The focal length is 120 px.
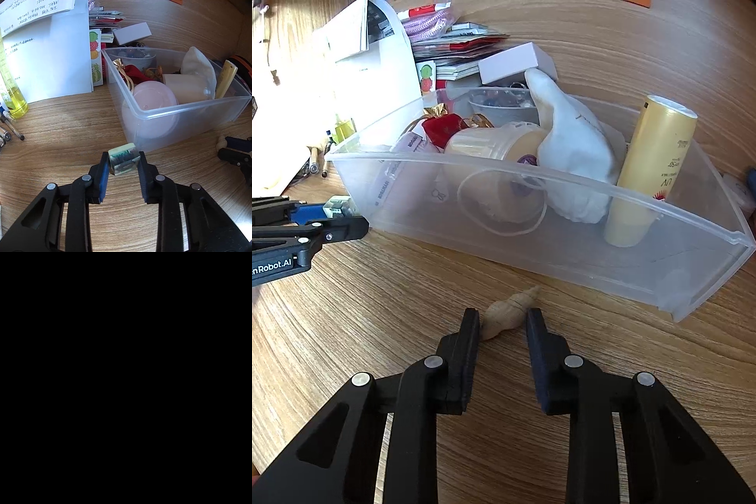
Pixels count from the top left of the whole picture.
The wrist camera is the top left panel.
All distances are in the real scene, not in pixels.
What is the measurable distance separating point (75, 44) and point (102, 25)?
0.05m

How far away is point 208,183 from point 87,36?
261 mm

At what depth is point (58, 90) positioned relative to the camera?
18.5cm

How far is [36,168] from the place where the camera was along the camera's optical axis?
110mm

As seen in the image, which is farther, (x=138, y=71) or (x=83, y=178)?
(x=138, y=71)

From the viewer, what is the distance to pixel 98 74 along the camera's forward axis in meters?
0.19

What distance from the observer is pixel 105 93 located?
0.670 ft

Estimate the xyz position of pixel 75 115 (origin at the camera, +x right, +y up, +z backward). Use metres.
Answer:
(-0.075, 0.016, -0.168)

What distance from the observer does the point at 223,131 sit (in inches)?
6.60

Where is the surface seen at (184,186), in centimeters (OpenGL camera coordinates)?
(4.2, -4.4, -7.1)

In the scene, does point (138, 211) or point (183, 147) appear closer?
point (138, 211)

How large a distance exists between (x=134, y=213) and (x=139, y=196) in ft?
0.07

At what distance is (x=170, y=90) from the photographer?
112 mm

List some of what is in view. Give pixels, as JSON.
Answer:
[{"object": "clear plastic bin", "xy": [192, 108]}, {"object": "small clear block", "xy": [124, 161]}]

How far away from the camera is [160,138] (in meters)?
0.12

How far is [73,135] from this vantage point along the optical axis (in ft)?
0.48

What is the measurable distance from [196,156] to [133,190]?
94 millimetres
